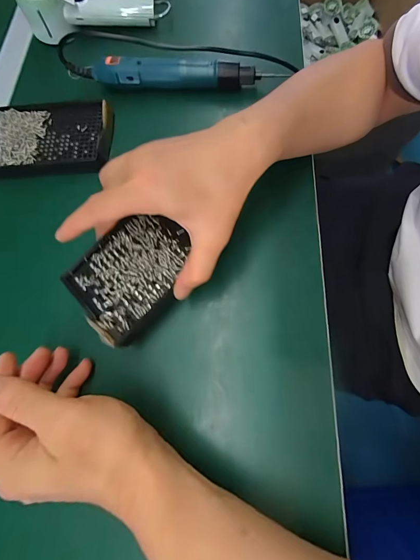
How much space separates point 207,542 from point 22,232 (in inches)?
12.97

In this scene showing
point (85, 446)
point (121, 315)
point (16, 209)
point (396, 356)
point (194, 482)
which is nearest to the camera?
point (85, 446)

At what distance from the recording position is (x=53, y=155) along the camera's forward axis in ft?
1.13

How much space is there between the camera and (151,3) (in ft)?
1.22

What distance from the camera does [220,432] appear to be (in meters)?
0.27

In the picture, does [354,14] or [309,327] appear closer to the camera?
[309,327]

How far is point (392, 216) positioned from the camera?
38.1 cm

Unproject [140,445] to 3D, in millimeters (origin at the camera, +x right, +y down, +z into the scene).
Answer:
(-44, 107, 221)

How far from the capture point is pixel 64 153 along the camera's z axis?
346mm

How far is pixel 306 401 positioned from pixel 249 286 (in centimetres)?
11.4

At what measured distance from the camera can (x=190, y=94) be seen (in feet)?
1.17

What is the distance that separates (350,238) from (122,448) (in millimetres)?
374

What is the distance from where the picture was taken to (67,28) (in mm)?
383

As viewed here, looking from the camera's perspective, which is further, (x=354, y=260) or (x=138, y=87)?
(x=354, y=260)

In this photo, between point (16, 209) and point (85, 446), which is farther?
point (16, 209)

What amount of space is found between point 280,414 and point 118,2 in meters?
0.55

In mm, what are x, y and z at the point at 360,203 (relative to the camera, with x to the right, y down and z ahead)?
(219, -112, 390)

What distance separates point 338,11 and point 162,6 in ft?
3.18

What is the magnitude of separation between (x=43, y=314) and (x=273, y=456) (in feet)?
0.94

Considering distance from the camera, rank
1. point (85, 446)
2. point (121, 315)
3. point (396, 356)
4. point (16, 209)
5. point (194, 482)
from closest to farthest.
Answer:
point (85, 446)
point (194, 482)
point (121, 315)
point (16, 209)
point (396, 356)

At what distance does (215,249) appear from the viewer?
0.751 feet

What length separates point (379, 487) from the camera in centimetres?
90.8

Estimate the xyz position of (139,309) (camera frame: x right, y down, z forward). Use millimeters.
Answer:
(-59, 22, 267)
